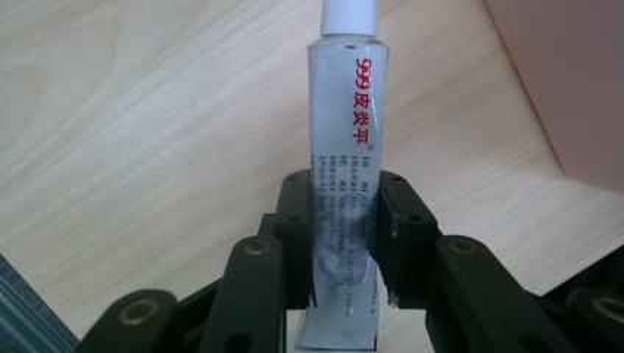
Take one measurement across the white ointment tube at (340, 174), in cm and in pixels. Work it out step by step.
Physical size ≈ 2.0 cm
Opposite edges: (311, 173), (378, 176)
Size in pixels = √((378 - 311)² + (176 - 173)²) = 67 px
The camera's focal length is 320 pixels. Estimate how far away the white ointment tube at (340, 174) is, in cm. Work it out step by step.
Depth = focal length × physical size / size in pixels = 320 × 2.0 / 67 = 9.6 cm
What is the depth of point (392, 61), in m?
0.17
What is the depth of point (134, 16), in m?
0.15
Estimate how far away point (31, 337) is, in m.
0.17
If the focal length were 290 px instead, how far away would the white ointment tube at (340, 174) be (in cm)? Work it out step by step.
Depth = focal length × physical size / size in pixels = 290 × 2.0 / 67 = 8.7 cm
